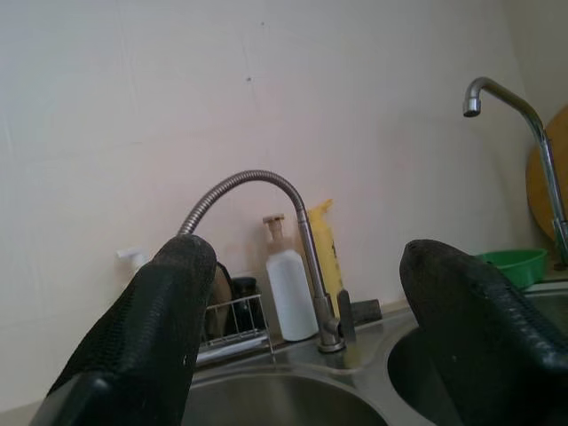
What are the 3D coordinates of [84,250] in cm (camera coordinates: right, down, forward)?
(-31.0, 5.9, 55.2)

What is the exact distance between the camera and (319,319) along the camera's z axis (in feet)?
1.655

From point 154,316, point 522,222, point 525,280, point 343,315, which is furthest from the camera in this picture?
point 522,222

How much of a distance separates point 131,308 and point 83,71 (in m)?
0.644

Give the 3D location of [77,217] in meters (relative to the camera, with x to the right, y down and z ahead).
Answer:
(-0.322, 0.009, 0.555)

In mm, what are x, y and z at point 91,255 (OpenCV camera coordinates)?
(-300, 66, 554)

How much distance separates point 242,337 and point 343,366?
0.508 ft

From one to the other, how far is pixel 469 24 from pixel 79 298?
952mm

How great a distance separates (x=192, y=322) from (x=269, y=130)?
57.7cm

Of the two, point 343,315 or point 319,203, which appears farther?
point 319,203

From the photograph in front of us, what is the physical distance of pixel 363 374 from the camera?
417mm

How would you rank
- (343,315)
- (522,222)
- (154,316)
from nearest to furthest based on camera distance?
(154,316), (343,315), (522,222)

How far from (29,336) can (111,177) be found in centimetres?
26.2

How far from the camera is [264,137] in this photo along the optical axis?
63.0 centimetres

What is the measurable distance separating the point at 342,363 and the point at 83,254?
41.3cm

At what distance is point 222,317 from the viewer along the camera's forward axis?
1.732 feet

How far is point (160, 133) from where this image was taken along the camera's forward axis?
594 millimetres

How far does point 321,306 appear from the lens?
50.0cm

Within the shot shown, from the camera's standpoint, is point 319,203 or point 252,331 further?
point 319,203

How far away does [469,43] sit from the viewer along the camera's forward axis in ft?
2.630

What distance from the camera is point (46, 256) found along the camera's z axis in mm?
542

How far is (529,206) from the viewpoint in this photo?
2.439 feet

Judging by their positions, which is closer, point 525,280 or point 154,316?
point 154,316
